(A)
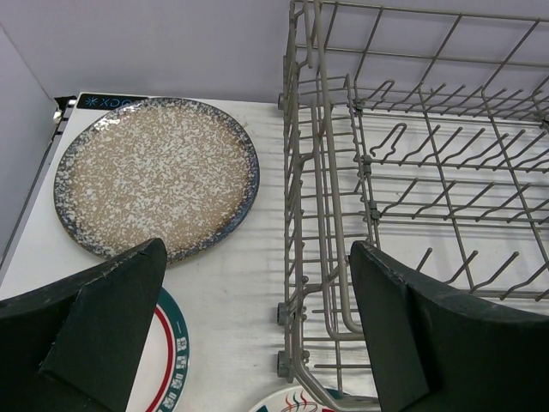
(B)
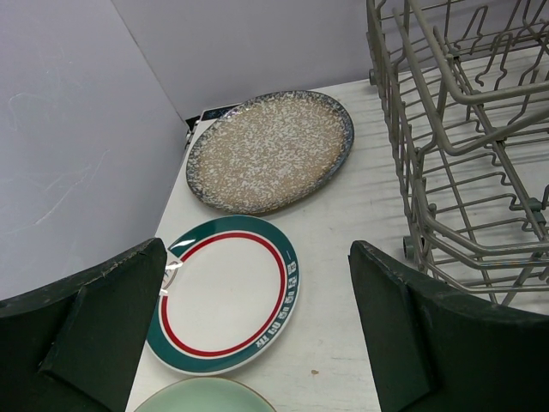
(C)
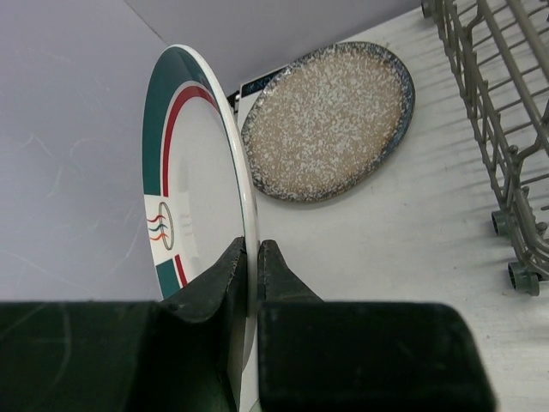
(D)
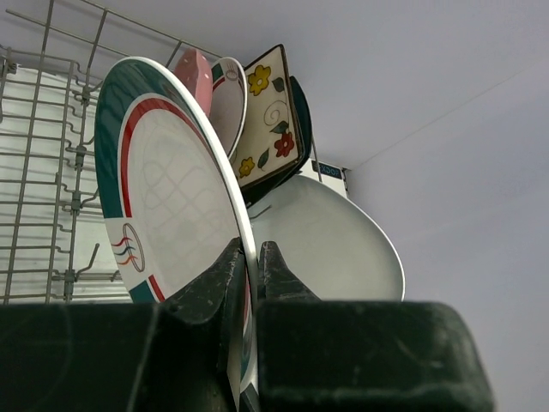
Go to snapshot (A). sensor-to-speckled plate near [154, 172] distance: 47 cm.
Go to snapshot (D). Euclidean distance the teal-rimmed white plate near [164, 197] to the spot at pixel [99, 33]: 41 cm.
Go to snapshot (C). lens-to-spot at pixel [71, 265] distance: 35 cm.
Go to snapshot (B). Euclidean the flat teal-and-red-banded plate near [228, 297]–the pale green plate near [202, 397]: 11 cm.
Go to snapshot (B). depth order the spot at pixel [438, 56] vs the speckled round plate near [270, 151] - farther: The speckled round plate near [270, 151].
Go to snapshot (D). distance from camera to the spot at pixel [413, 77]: 65 cm.
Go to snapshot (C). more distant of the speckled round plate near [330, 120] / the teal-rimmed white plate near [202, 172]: The speckled round plate.
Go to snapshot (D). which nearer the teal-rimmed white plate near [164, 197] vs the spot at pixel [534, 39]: The teal-rimmed white plate near [164, 197].
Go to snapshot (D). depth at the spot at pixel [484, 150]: 69 cm.
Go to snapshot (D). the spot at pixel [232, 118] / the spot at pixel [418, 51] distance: 36 cm.
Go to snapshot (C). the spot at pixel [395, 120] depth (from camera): 44 cm.
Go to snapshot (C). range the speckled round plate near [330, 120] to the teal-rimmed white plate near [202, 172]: 34 cm.
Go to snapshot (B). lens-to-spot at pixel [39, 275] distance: 37 cm.
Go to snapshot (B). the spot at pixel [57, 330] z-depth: 8 cm.
